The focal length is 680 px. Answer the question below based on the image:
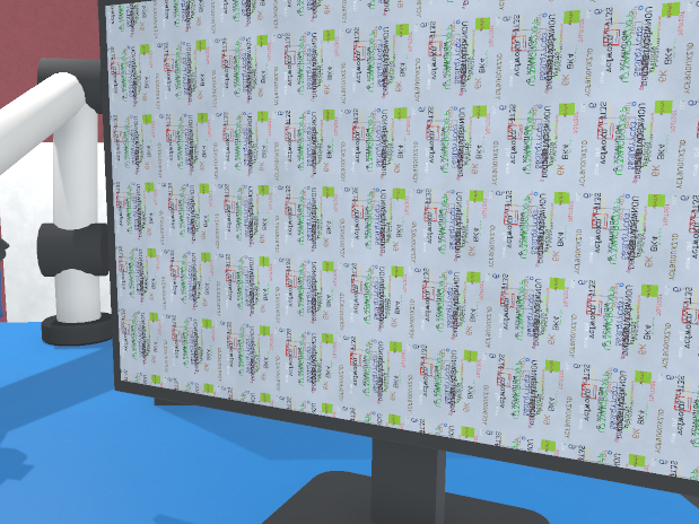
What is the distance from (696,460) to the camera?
440mm

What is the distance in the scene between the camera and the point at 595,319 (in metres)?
0.456

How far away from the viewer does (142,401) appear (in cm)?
87.2

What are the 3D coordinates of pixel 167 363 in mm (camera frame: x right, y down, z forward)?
(-164, 91, 614)

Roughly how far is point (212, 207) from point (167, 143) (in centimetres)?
6.9

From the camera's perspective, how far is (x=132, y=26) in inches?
23.03

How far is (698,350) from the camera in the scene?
0.432m

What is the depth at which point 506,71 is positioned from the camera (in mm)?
461

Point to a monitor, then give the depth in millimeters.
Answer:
(473, 235), 483 millimeters

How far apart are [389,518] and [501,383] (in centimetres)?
15.8

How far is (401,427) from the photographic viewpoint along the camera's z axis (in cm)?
52.5

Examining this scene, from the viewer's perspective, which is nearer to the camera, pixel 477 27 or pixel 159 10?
pixel 477 27

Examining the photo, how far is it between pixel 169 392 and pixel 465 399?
27.6cm

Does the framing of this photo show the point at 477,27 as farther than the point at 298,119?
No

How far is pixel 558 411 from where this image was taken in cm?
47.3

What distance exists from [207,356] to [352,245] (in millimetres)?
174

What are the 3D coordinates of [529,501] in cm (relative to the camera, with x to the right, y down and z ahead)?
(16.3, 21.8, 61.5)

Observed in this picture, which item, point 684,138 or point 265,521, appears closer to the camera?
point 684,138
